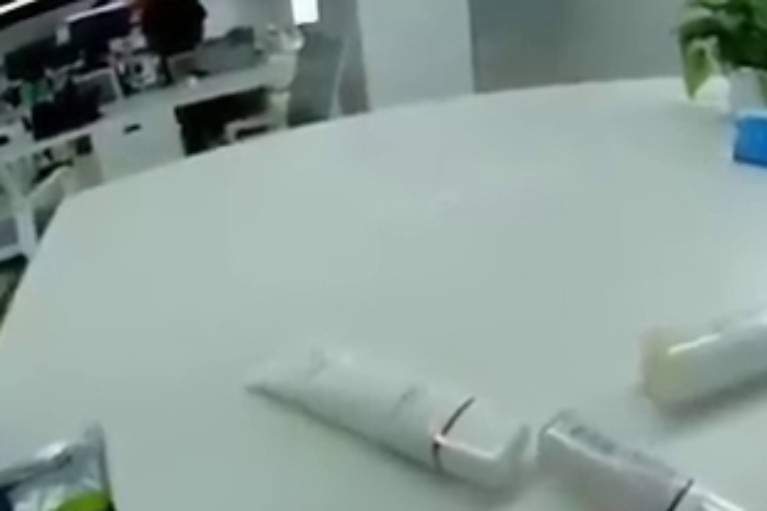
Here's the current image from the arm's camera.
The span of the white tube at <438, 427> from edge to edge is 4.4 centimetres.
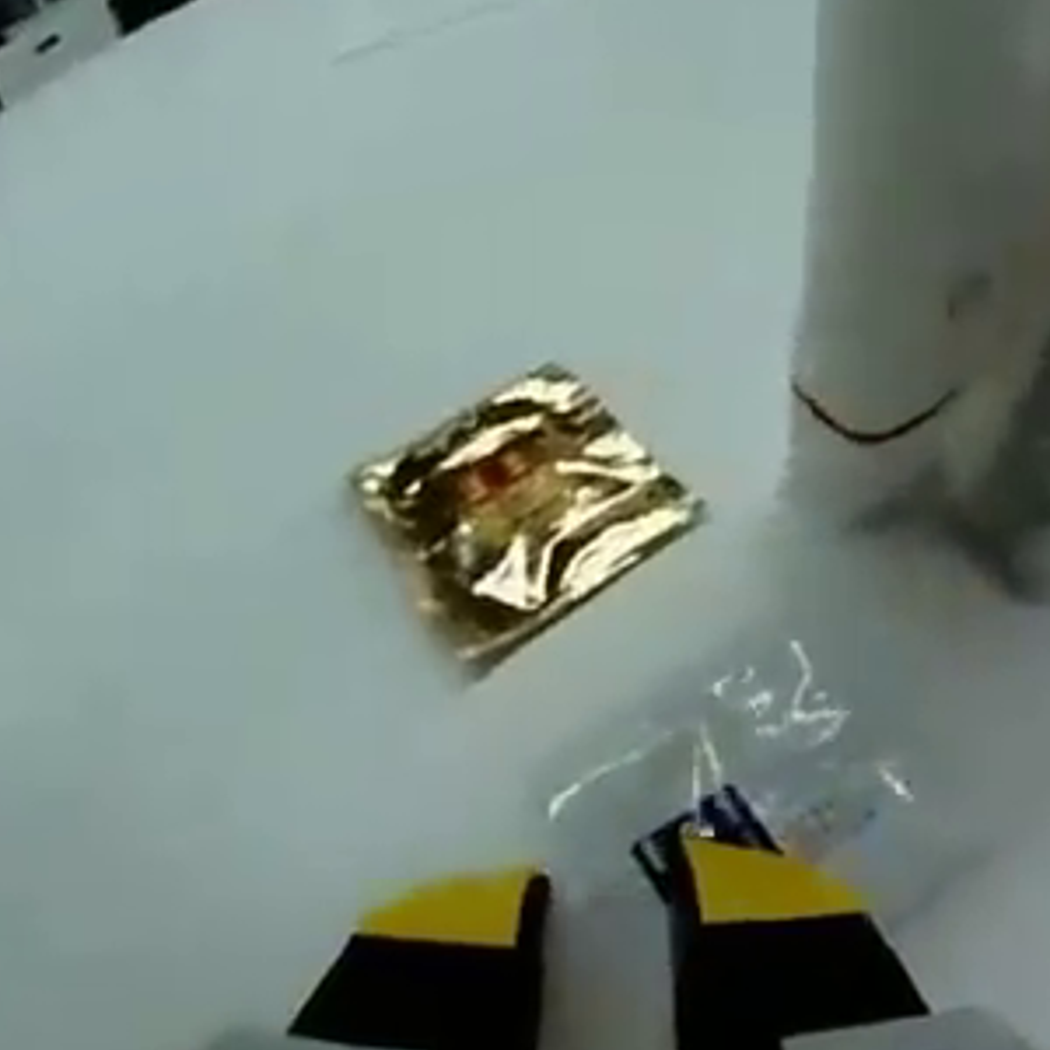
The span of the small gold foil packet from edge to edge is 5.9 centimetres.
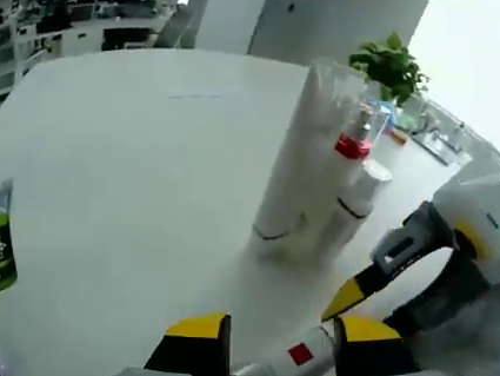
The span of the white bottle at <350, 211> from edge to edge is 3.0 centimetres.
